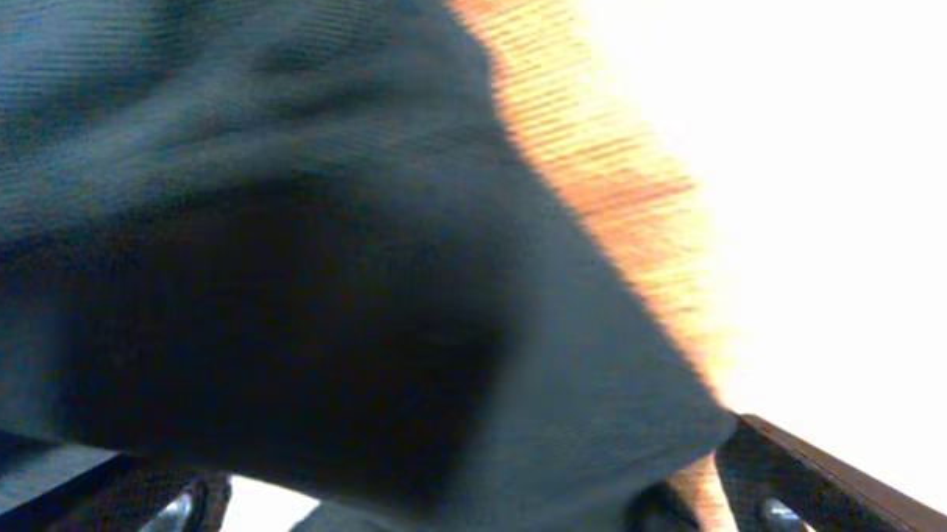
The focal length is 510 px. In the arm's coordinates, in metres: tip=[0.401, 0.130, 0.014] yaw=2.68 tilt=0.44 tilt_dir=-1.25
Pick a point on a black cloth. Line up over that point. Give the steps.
Black cloth: pixel (315, 308)
Spot straight below the gripper: (512, 396)
Offset right in the image ≈ -0.050 m
Offset up in the image ≈ 0.017 m
Image right, in the arm's axes = (cos(yaw), sin(yaw)) = (cos(2.68), sin(2.68)) = (-0.895, 0.445)
Image up, in the arm's axes = (-sin(yaw), cos(yaw)) = (-0.445, -0.895)
Move = offset right × image right + offset up × image up = -0.050 × (-0.895, 0.445) + 0.017 × (-0.445, -0.895) = (0.037, -0.037) m
Goal = tip + move = (0.401, 0.130) + (0.037, -0.037) = (0.438, 0.093) m
Length of the move = √(0.037² + (-0.037)²) = 0.052 m
Lined up to begin with (within 0.02 m)? 0.052 ≥ 0.02, so no
